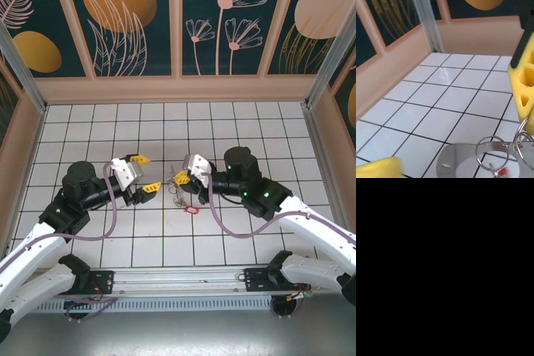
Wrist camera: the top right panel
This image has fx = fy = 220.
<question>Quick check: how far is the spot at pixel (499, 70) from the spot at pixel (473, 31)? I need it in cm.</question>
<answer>Looks like 23.9 cm.</answer>
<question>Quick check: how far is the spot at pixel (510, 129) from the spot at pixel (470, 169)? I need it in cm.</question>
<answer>Looks like 12.8 cm.</answer>
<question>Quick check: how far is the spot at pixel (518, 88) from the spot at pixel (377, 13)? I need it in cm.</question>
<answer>Looks like 69.6 cm.</answer>
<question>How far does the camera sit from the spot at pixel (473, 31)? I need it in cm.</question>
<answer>About 84.6 cm from the camera.</answer>
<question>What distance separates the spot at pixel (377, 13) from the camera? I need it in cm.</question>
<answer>Somewhere near 73.0 cm.</answer>
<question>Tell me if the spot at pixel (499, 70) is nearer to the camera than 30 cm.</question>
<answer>No.</answer>
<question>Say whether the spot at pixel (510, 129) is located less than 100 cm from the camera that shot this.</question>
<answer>Yes.</answer>
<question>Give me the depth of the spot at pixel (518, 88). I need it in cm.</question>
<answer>13.1 cm, roughly.</answer>
